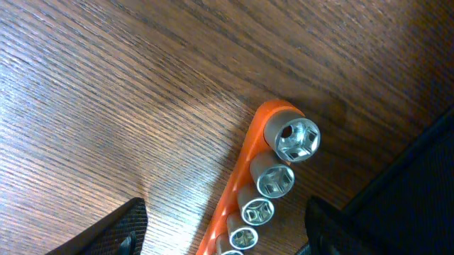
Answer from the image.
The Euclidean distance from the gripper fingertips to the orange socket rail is 31 mm.
